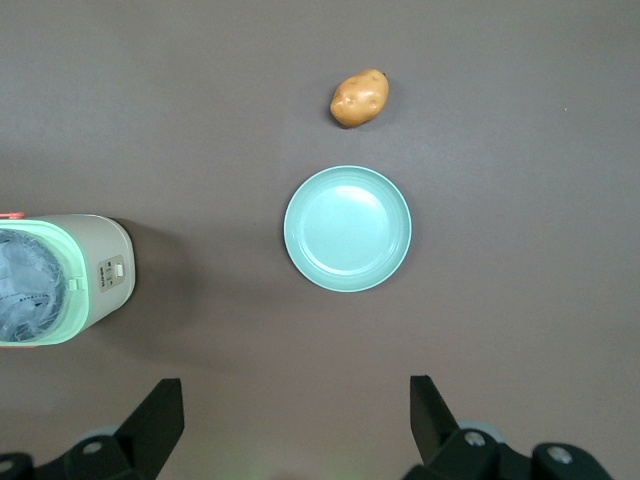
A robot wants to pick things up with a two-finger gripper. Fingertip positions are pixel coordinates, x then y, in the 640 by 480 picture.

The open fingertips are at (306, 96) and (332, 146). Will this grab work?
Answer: No

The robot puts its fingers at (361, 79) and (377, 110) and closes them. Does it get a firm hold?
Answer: No

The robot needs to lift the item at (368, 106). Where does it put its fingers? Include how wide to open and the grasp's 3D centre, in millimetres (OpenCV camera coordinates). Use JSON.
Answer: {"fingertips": [[347, 74], [371, 127]], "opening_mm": 86, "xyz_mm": [53, -209, 575]}

